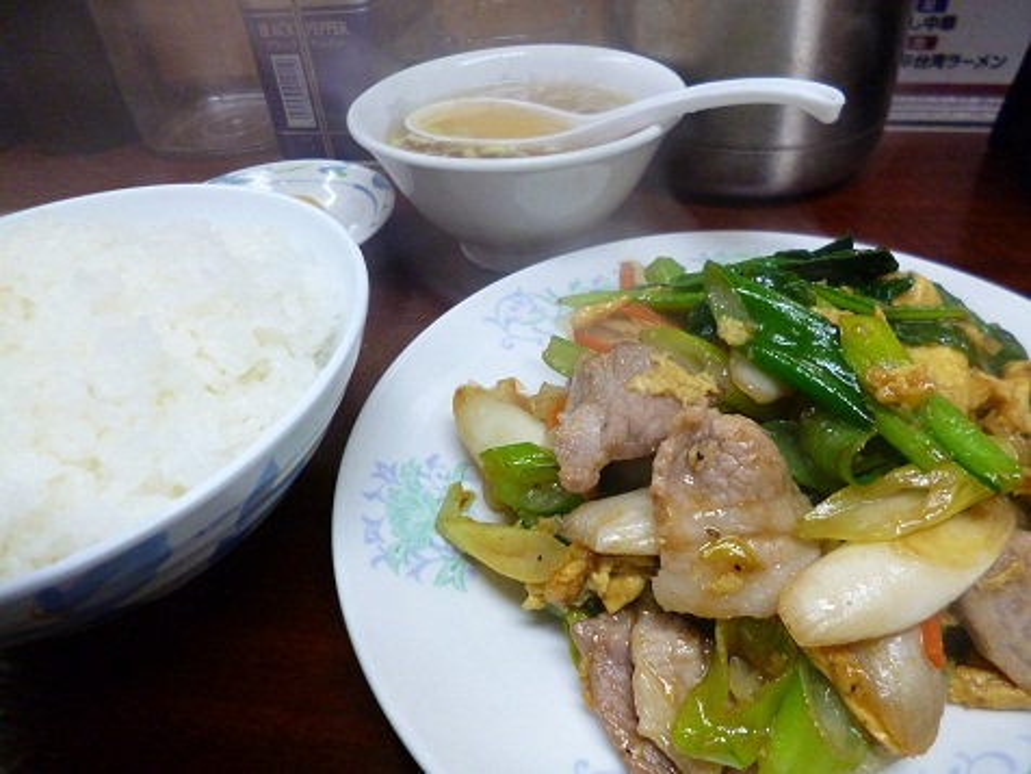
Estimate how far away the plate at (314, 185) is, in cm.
29.3
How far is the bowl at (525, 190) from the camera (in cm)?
28.5
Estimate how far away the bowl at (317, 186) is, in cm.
29.3
